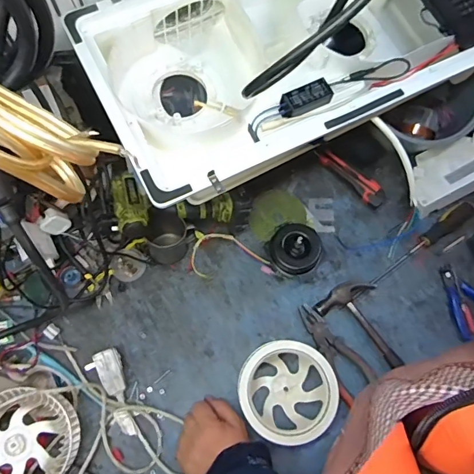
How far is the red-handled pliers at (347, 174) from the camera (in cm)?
82.0
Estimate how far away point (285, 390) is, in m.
0.630
